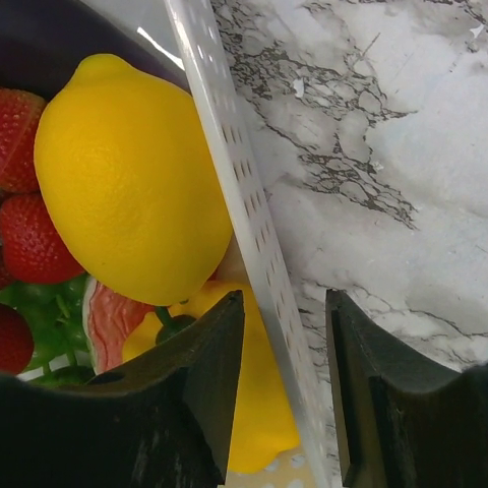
(1) If you cropped inward from the left edge of this photo, which would be cut off first, the round yellow fruit at column 128, row 178 or the yellow bell pepper at column 263, row 432?
Solution: the round yellow fruit
(2) If I push the round yellow fruit at column 128, row 178 from its left side, will it move toward the centre or away from the centre of the photo?
Solution: toward the centre
